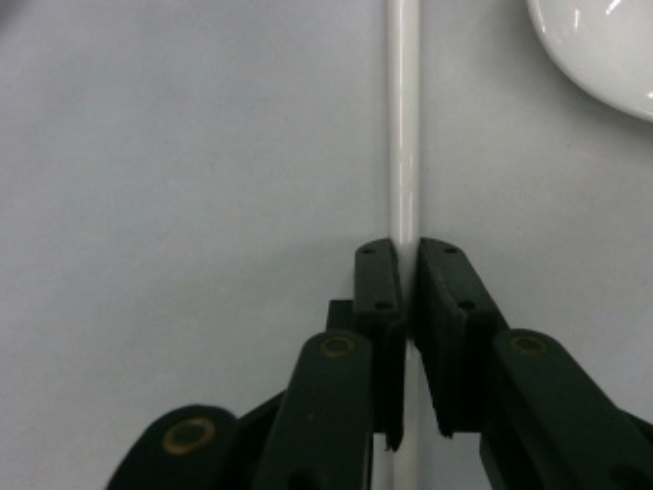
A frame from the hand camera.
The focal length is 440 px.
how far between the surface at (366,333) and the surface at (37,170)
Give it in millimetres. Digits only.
89
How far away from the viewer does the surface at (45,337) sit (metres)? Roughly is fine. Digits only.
0.11
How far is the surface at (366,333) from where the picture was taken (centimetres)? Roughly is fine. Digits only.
7
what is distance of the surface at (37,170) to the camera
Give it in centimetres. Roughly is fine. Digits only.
11
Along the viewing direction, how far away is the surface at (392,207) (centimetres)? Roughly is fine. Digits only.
10
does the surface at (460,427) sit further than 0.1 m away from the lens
No
